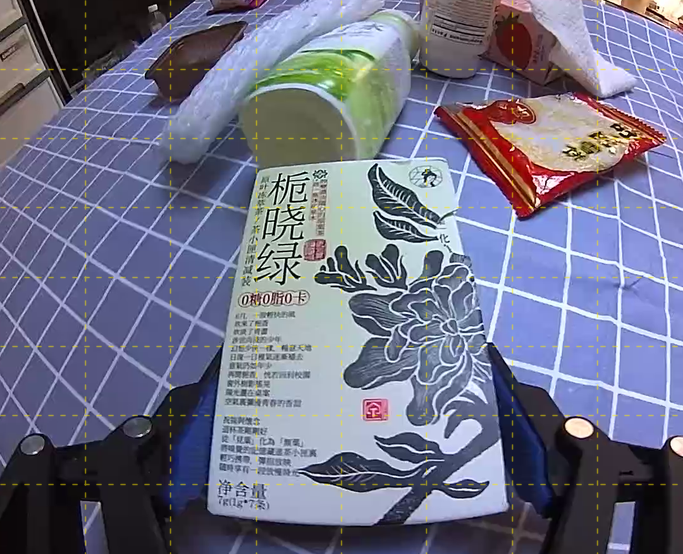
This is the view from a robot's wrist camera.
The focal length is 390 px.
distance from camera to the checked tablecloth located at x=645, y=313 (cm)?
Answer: 12.0
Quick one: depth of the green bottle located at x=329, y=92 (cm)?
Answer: 12.4
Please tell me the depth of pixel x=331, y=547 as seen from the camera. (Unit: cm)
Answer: 9.4
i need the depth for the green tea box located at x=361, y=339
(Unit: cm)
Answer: 9.7
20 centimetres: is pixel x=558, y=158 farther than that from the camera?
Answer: no
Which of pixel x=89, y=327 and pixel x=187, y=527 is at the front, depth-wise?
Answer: pixel x=187, y=527
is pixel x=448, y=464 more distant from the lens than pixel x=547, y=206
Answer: no
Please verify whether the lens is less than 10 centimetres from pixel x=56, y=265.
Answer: no
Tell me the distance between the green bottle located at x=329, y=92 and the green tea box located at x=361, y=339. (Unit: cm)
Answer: 8.4
